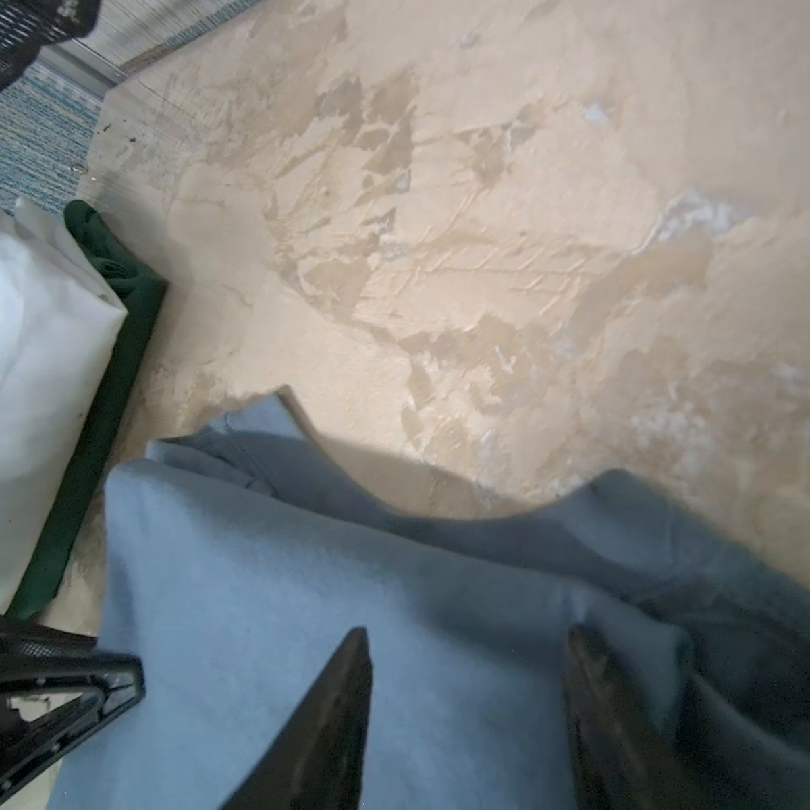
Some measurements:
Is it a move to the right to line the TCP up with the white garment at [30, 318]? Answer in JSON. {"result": false}
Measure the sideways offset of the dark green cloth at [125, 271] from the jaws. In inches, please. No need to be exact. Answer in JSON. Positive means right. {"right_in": -9}
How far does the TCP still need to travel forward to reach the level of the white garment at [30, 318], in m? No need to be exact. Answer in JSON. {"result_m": 0.18}
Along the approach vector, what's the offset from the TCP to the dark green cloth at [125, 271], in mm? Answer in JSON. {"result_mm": 237}
